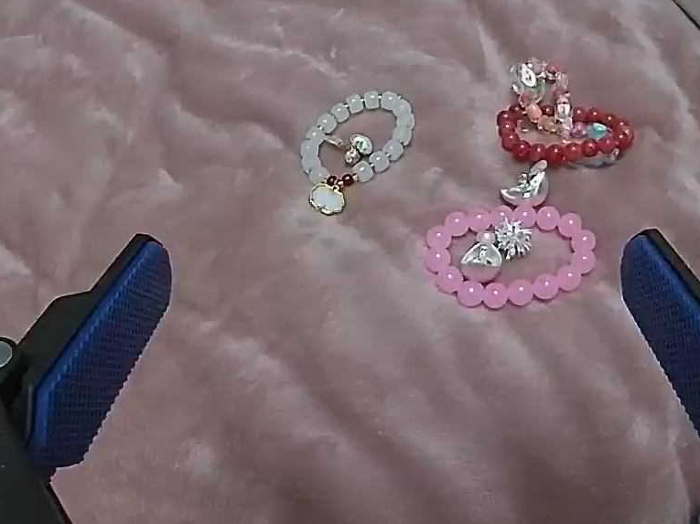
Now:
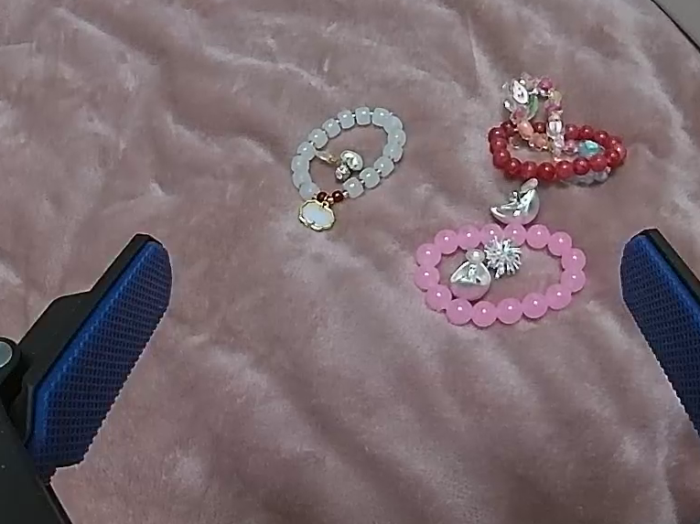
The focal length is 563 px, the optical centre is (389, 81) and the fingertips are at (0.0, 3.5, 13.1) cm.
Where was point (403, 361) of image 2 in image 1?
[415, 345]
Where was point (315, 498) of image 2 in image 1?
[328, 484]
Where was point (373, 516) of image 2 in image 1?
[387, 500]
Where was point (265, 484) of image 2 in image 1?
[278, 470]
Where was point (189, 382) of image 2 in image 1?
[201, 370]
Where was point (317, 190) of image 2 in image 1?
[327, 174]
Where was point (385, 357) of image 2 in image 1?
[397, 341]
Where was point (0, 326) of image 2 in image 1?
[8, 320]
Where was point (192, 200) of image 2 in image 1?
[201, 188]
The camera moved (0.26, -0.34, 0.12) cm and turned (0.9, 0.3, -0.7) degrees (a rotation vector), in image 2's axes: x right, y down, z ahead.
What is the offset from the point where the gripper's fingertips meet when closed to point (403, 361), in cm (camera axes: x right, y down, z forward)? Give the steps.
Same point in image 1: (415, 345)
Lens distortion: too large to triangulate
Depth by eye ≈ 21.8 cm
Right of the camera ≈ 0.6 cm
Down from the camera ≈ 11.9 cm
Offset = (right, down, depth) - fingertips = (0.6, 11.9, 21.8) - (0.0, 3.5, 13.1) = (0.6, 8.4, 8.7) cm
Between the fingers? no
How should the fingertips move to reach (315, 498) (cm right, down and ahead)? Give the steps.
Same point in image 1: (328, 484)
Lens distortion: too large to triangulate
Depth by eye ≈ 17.4 cm
Right of the camera ≈ -2.9 cm
Down from the camera ≈ 16.3 cm
Offset = (right, down, depth) - fingertips = (-2.9, 16.3, 17.4) - (0.0, 3.5, 13.1) = (-2.9, 12.8, 4.3) cm
Between the fingers? no
